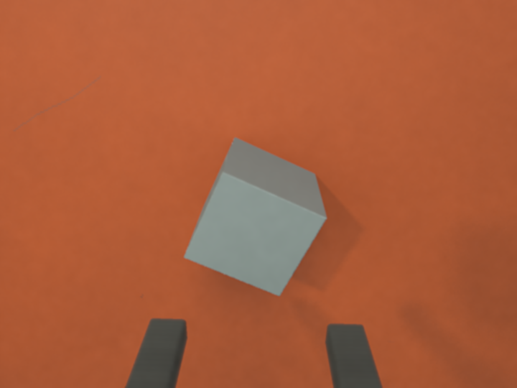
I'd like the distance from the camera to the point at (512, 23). Approx. 6.5 inches.
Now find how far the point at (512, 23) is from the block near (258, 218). Approx. 5.3 inches.
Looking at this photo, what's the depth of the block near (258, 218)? Approx. 6.0 inches.
